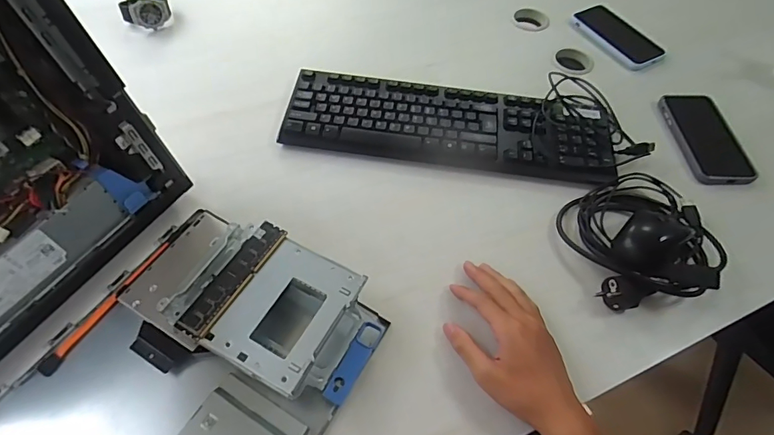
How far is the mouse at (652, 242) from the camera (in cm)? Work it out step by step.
Edge pixels: (620, 176), (694, 297)
True span ~ 17.1 cm
Span in the image = sqrt((694 - 620)**2 + (297 - 176)**2) = 142 px
Focal length ~ 440 px
Depth = focal length * true span / span in the image = 440 * 17.1 / 142 = 53.0 cm
